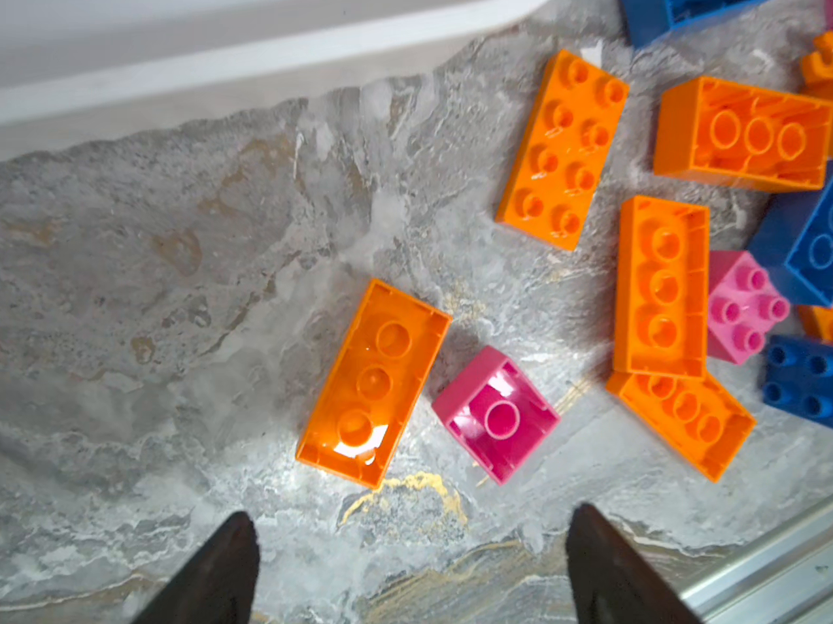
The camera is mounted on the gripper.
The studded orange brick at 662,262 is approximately 1.4 inches in width.
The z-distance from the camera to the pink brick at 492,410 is 6.5 inches.
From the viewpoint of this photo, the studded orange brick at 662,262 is 6.9 inches away.
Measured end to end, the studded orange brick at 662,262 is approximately 2.6 inches.
